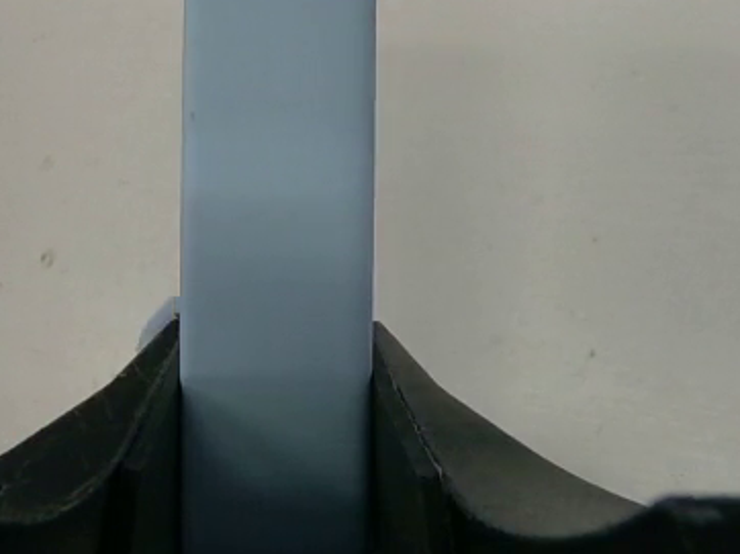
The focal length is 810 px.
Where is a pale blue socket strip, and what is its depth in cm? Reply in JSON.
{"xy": [276, 287], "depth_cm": 10.9}
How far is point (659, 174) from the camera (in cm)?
29.0
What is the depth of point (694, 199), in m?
0.284
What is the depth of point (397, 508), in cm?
10.0
